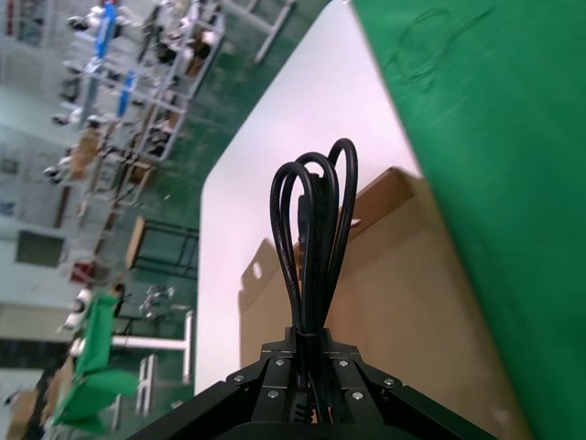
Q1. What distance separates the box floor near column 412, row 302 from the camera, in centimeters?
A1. Approximately 33.9 centimeters.

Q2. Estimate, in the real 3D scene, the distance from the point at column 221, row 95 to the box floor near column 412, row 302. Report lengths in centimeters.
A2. Approximately 307.9 centimeters.

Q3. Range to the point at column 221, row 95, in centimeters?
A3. Approximately 310.9 centimeters.

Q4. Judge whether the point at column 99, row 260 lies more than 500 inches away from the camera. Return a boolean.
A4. False

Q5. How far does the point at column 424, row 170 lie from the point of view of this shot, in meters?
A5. Approximately 0.372 meters.

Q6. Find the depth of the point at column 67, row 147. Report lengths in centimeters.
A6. Approximately 420.2 centimeters.

